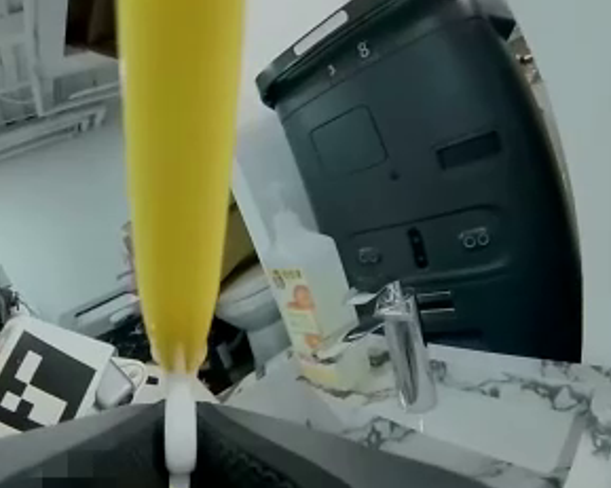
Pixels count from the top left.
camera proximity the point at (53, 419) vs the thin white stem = thin white stem
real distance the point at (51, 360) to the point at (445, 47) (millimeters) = 702
